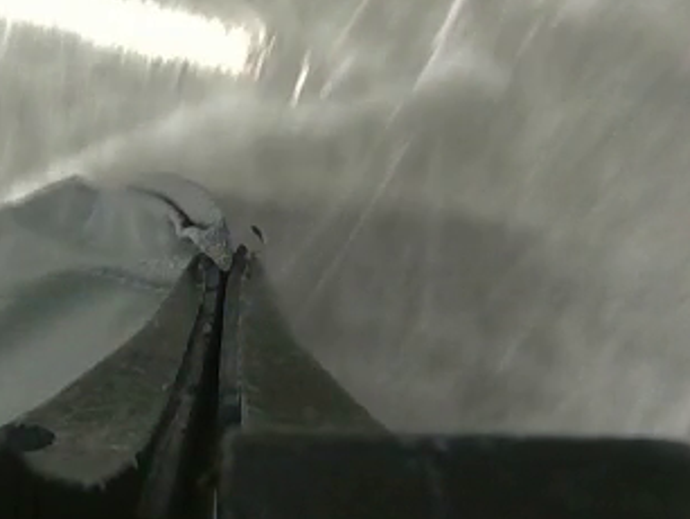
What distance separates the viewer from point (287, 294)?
26.0cm

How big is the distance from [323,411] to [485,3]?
180 millimetres

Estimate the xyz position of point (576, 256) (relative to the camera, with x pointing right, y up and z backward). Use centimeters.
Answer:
(6.2, 0.2, -24.7)

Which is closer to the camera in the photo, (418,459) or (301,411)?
(418,459)

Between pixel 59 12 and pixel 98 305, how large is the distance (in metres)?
0.09

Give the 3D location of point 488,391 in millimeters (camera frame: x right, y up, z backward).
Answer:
(39, -36, -256)

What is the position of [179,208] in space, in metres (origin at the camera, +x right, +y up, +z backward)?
(-0.049, 0.015, -0.259)

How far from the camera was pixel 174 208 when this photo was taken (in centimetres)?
25.5

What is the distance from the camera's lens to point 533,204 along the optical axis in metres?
0.25

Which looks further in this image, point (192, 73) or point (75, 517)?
point (192, 73)

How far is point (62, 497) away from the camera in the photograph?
4.4 centimetres

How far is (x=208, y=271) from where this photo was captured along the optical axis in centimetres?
13.3

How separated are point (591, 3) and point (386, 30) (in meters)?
0.05

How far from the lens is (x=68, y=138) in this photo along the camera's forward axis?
0.26m

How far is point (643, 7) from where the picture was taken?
0.769ft

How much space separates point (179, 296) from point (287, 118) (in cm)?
13.8

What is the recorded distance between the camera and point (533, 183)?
245 mm

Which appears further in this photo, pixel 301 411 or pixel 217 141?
pixel 217 141

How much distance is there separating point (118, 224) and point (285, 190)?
0.163ft

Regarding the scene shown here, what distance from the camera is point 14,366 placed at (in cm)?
27.0

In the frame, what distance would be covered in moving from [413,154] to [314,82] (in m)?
0.04

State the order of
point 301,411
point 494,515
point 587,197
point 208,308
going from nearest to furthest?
point 494,515 → point 301,411 → point 208,308 → point 587,197

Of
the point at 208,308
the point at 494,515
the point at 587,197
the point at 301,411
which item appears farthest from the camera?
the point at 587,197
